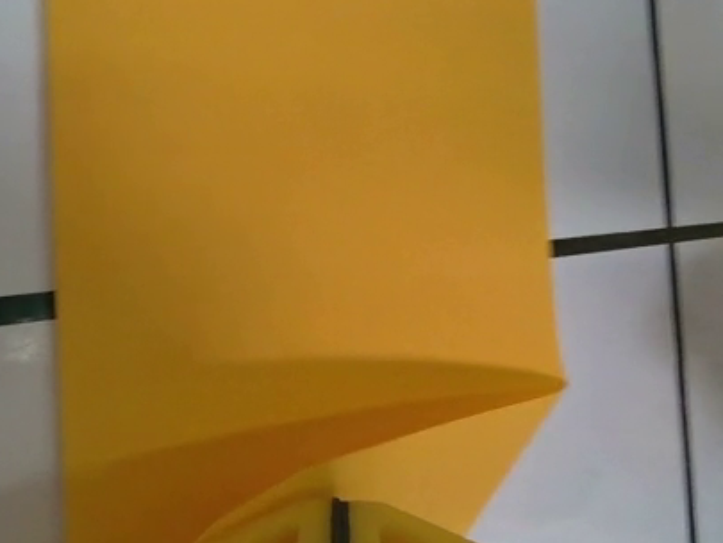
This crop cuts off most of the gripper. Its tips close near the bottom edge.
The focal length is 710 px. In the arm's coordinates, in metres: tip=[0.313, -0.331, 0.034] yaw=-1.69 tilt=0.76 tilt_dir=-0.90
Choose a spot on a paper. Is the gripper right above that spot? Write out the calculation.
Paper: pixel (297, 150)
Spot straight below the gripper: (254, 495)
Offset right in the picture ≈ 0.007 m
Offset up in the picture ≈ 0.057 m
Picture right, in the arm's axes = (cos(yaw), sin(yaw)) = (cos(-1.69), sin(-1.69)) = (-0.119, -0.993)
Picture up, in the arm's axes = (-sin(yaw), cos(yaw)) = (0.993, -0.119)
Move = offset right · picture right + offset up · picture up = 0.007 · (-0.119, -0.993) + 0.057 · (0.993, -0.119) = (0.056, -0.014) m
New position = tip + move = (0.313, -0.331) + (0.056, -0.014) = (0.369, -0.345) m
Distance to move = √(0.056² + (-0.014)²) = 0.058 m
Lined up (within 0.02 m)? 0.058 ≥ 0.02, so no
